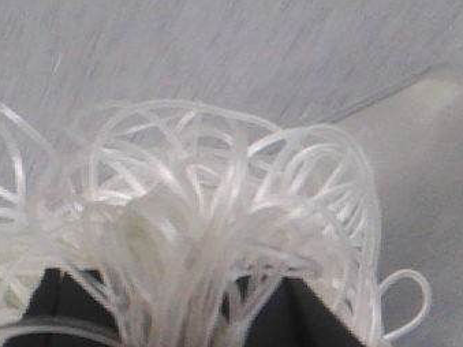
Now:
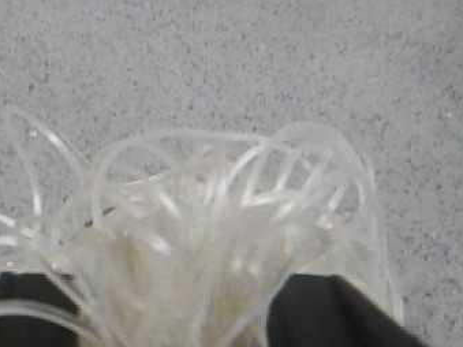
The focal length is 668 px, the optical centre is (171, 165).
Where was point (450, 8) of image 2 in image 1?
out of view
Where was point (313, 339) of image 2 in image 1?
on the gripper
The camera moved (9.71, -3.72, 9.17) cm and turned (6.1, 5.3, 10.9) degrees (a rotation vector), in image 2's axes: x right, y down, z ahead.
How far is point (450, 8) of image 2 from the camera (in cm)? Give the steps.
In image 1: out of view, so can't triangulate
Depth by eye ≈ 35.7 cm
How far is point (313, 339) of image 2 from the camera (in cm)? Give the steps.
In image 1: it moves with the camera, so can't triangulate
Depth by eye ≈ 9.7 cm
